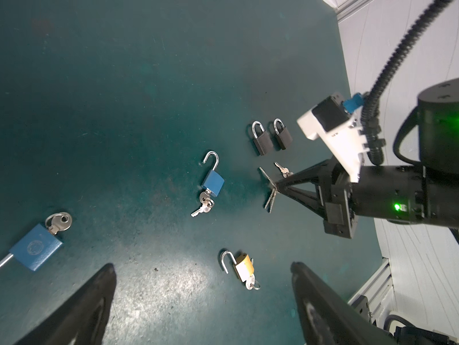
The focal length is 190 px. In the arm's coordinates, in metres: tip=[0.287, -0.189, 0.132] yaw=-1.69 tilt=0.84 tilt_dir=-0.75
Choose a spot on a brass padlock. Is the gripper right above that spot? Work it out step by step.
Brass padlock: at (243, 264)
Going straight down, the gripper lands at: (133, 238)
Error right in the picture ≈ 0.144 m
Error up in the picture ≈ -0.043 m
Picture right, in the arm's axes = (cos(yaw), sin(yaw)) = (cos(-1.69), sin(-1.69)) = (-0.119, -0.993)
Picture up, in the arm's axes = (-sin(yaw), cos(yaw)) = (0.993, -0.119)
Move = error right · picture right + error up · picture up = 0.144 · (-0.119, -0.993) + (-0.043) · (0.993, -0.119) = (-0.060, -0.138) m
Target = tip + move = (0.287, -0.189) + (-0.060, -0.138) = (0.227, -0.327) m
Length of the move = √((-0.060)² + (-0.138)²) = 0.150 m
Lined up (within 0.02 m)? 0.150 ≥ 0.02, so no
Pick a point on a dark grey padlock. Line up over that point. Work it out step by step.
Dark grey padlock: at (262, 141)
Going straight down, the gripper lands at: (133, 238)
Error right in the picture ≈ 0.192 m
Error up in the picture ≈ 0.123 m
Picture right, in the arm's axes = (cos(yaw), sin(yaw)) = (cos(-1.69), sin(-1.69)) = (-0.119, -0.993)
Picture up, in the arm's axes = (-sin(yaw), cos(yaw)) = (0.993, -0.119)
Move = error right · picture right + error up · picture up = 0.192 · (-0.119, -0.993) + 0.123 · (0.993, -0.119) = (0.099, -0.205) m
Target = tip + move = (0.287, -0.189) + (0.099, -0.205) = (0.386, -0.394) m
Length of the move = √(0.099² + (-0.205)²) = 0.228 m
Lined up already (within 0.02 m)? 0.228 ≥ 0.02, so no
